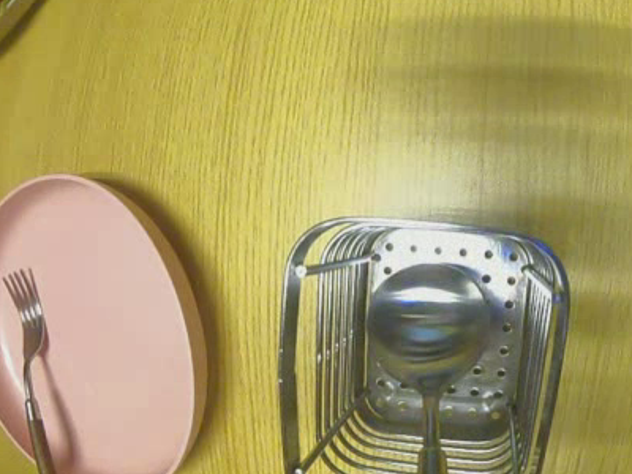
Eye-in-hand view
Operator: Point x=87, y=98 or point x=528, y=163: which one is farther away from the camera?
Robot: point x=87, y=98
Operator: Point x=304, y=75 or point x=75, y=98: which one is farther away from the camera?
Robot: point x=75, y=98
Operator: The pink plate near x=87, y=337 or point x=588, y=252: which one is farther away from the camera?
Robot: pink plate near x=87, y=337
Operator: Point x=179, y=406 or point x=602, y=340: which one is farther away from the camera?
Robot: point x=179, y=406
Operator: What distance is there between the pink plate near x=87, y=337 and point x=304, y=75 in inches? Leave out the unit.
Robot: 8.3
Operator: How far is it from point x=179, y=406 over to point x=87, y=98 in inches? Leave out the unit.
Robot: 9.1
